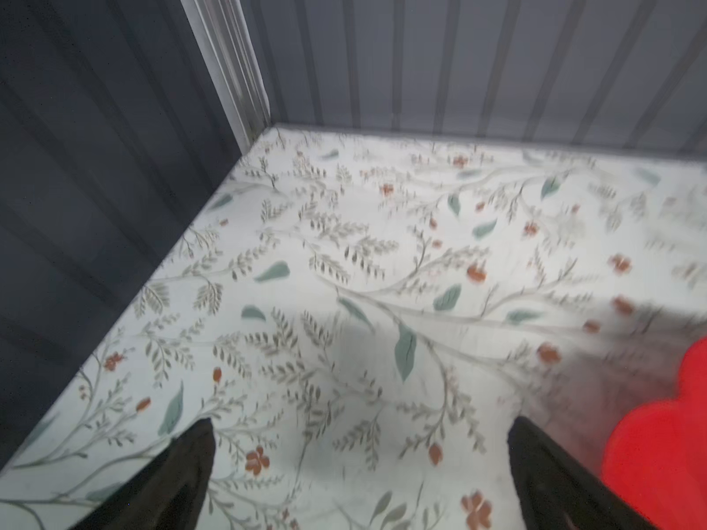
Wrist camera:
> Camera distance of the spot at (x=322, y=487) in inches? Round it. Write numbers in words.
Seven inches
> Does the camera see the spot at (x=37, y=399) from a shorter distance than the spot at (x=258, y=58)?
Yes
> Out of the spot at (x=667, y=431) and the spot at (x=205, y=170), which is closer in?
The spot at (x=667, y=431)
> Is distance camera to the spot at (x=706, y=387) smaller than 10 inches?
Yes
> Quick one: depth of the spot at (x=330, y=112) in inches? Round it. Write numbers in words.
Seventeen inches
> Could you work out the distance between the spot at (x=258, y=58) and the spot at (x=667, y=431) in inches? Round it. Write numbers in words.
Twenty inches
